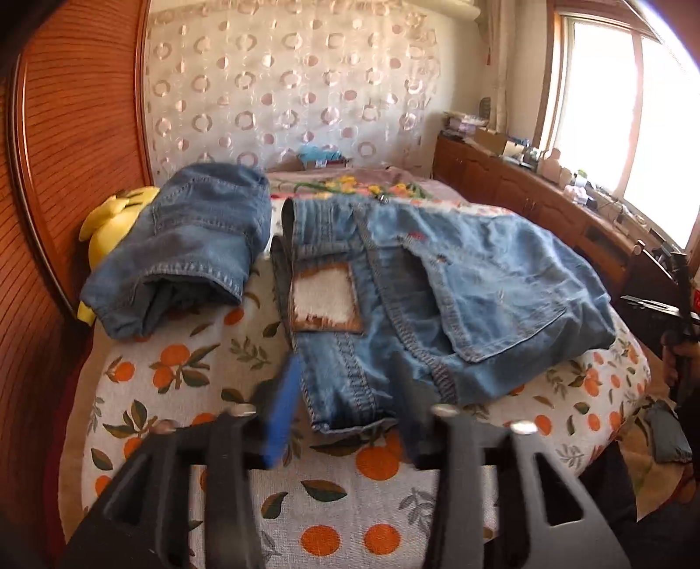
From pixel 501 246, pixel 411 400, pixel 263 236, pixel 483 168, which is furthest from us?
pixel 483 168

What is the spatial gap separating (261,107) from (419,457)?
2044mm

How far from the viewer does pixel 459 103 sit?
5.618 ft

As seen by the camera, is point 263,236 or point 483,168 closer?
point 263,236

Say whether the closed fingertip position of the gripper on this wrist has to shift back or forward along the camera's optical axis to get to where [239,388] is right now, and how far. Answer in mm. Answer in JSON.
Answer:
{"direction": "forward", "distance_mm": 38}

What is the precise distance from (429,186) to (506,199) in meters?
0.558

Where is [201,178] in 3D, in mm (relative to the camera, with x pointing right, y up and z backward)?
(-191, 154, -302)

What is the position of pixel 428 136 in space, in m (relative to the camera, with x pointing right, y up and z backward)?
(0.696, 1.298, -1.876)

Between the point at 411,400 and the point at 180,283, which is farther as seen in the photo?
the point at 180,283

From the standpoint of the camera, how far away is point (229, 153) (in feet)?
5.394

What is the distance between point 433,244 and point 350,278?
99 millimetres

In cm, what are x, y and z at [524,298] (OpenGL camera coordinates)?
(17.7, -0.4, -22.1)

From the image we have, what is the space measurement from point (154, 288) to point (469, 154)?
6.790 feet

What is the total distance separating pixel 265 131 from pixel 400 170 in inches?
39.96

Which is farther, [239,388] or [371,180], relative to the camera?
[371,180]

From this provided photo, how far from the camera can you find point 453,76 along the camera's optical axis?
1539mm

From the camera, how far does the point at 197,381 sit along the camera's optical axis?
0.166m

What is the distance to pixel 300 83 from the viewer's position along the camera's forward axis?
1438mm

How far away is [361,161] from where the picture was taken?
1927 mm

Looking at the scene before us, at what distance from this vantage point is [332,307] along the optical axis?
0.647 ft

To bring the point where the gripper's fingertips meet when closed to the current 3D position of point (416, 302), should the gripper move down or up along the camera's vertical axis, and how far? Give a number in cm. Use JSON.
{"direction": "up", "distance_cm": 2.8}

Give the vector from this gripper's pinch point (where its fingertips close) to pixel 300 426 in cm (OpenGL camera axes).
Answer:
(-2.7, -4.9, -2.3)

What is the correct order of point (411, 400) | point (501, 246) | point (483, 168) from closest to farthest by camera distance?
point (411, 400), point (501, 246), point (483, 168)

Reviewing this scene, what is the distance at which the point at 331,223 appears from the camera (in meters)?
0.249

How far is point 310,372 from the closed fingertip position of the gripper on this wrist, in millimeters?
28

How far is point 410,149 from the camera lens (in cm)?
192.5

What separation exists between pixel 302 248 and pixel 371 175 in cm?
123.5
